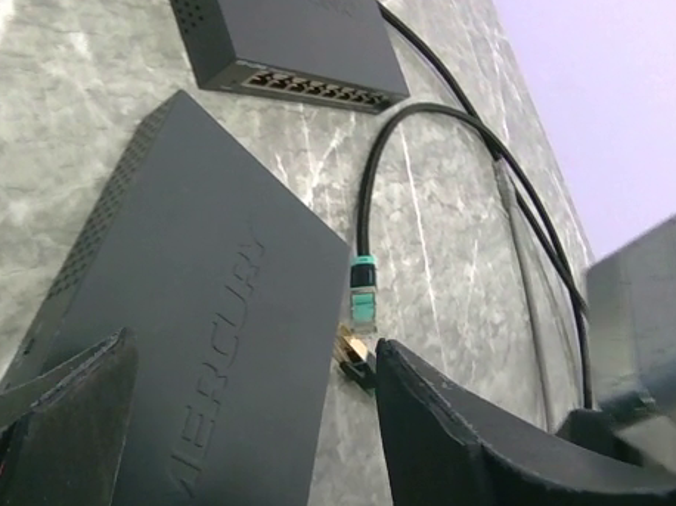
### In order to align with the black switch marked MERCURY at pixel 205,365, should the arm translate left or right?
left

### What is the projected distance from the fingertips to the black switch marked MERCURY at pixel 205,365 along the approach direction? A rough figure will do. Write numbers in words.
one centimetre

